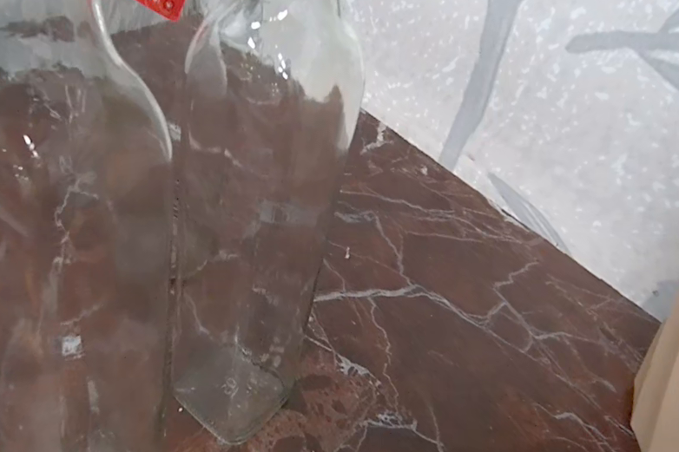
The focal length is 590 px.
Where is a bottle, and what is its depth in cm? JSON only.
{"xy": [273, 78], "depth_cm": 19.2}
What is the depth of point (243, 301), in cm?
24.5
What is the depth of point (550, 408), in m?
0.348
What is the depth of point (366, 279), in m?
0.408
